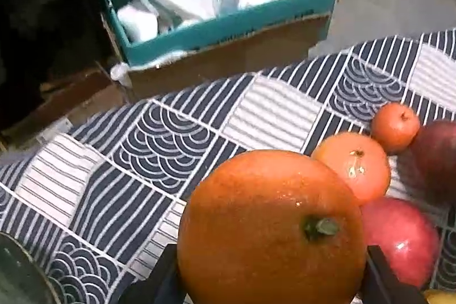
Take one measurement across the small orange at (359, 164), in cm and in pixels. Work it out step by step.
Physical size ≈ 6.1 cm
Endpoints: (331, 136), (386, 190)
Size in pixels = √((386 − 331)² + (190 − 136)²) = 77 px
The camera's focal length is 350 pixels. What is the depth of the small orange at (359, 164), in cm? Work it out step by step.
Depth = focal length × physical size / size in pixels = 350 × 6.1 / 77 = 27.7 cm
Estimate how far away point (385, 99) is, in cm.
35.5
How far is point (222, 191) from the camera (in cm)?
9.7
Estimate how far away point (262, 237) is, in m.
0.088
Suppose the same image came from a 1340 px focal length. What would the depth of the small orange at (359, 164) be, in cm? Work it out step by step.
Depth = focal length × physical size / size in pixels = 1340 × 6.1 / 77 = 106.2 cm
